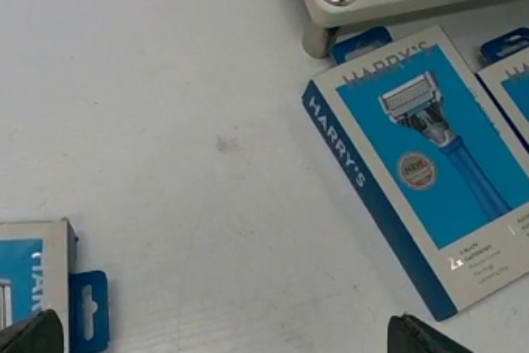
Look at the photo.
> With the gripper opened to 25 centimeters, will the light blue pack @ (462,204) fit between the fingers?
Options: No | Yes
Yes
